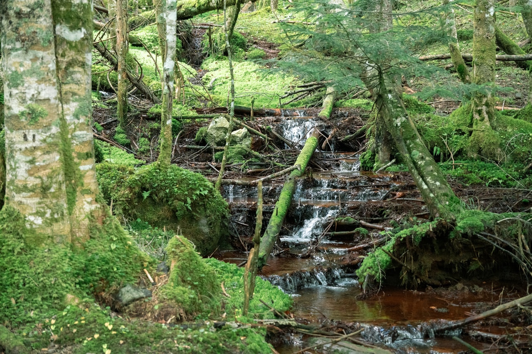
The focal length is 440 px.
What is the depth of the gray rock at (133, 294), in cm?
373.2
